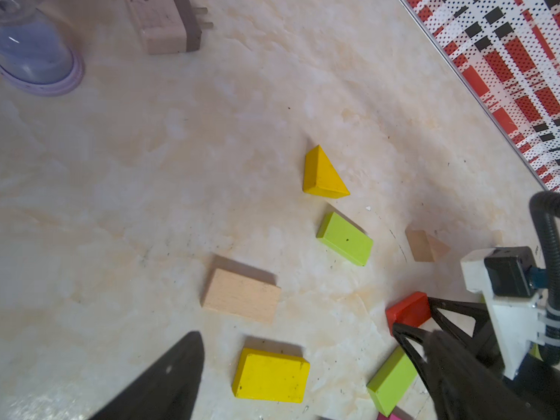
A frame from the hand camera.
How far does the arm still need to advance before the fingertips are even with the beige plug (m)? Answer: approximately 0.173 m
how far r the fingers from the lilac hourglass
In m, please. Answer: approximately 0.223 m
The gripper should point straight at the yellow brick. How far must it move in each in-plane direction (m)? Answer: left 0.036 m / down 0.126 m
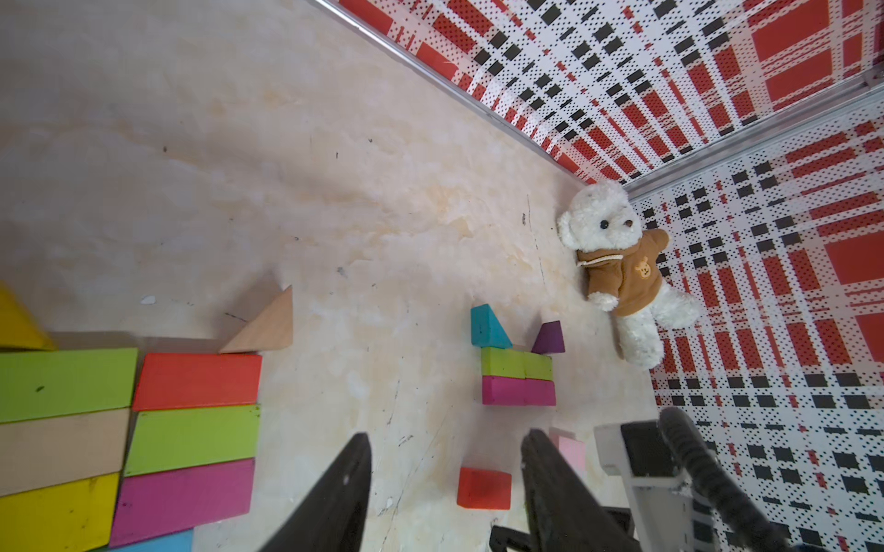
How far does the arm still need to advance before the fingertips are even with the teal wedge seen at (488, 327) (m)? Answer: approximately 0.218 m
how far r the fingers from the wood wedge seen at (263, 324)
In m, please. Answer: approximately 0.165 m
